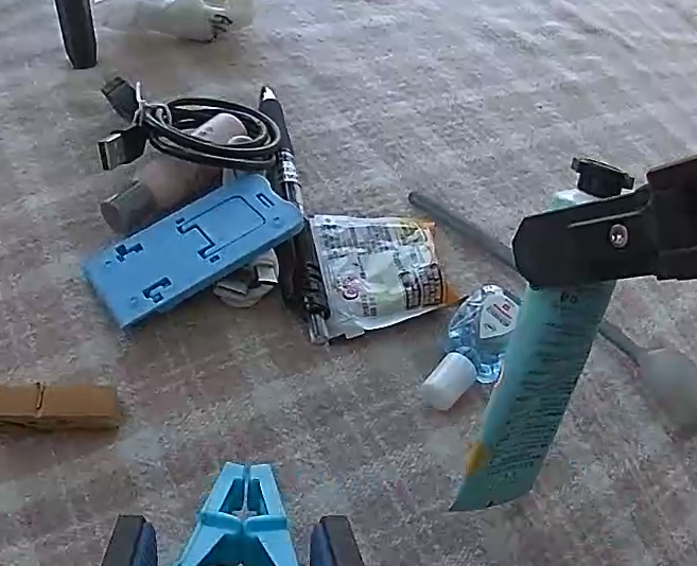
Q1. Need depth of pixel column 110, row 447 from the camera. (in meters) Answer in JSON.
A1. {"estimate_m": 0.193}

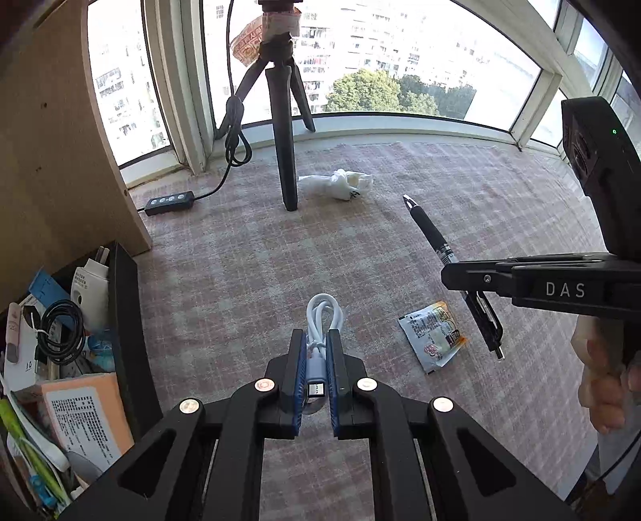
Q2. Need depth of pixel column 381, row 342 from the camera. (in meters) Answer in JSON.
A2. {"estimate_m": 0.212}

